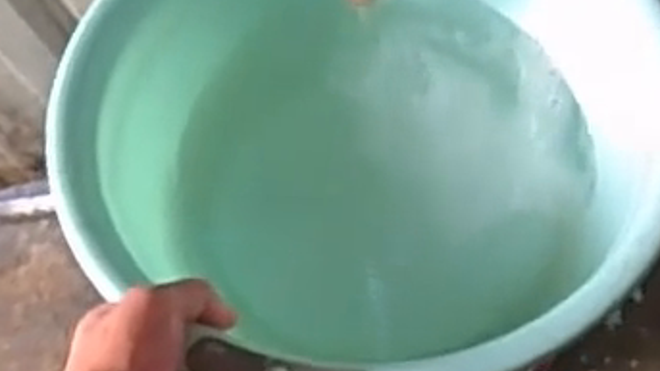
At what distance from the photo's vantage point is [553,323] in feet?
1.77

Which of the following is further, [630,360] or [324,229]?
[630,360]

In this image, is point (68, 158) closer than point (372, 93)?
Yes

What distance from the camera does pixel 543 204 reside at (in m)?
0.70

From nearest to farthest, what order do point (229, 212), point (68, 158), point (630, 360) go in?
1. point (68, 158)
2. point (229, 212)
3. point (630, 360)

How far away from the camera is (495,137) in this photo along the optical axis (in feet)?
2.34

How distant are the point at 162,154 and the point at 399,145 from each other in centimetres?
13.9

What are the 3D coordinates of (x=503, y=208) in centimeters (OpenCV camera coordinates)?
(10.4, 1.4, 70.7)

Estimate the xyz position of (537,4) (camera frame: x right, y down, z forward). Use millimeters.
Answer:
(124, -108, 694)

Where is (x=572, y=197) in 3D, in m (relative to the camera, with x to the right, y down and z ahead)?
(0.145, 0.007, 0.699)

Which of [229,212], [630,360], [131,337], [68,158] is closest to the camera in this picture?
[131,337]

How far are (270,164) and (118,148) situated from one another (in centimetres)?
9.6

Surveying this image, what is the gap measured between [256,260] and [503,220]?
0.15 metres

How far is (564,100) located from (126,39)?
25.9 cm

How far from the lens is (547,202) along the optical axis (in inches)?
27.69

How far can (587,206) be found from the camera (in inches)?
27.25

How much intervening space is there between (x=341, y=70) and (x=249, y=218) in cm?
10.5

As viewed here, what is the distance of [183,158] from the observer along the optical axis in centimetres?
69.8

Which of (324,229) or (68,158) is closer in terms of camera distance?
(68,158)

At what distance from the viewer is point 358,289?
69.9 centimetres

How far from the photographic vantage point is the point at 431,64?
2.367 feet

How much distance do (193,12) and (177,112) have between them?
0.192ft

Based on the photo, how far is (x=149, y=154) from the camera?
2.222 feet
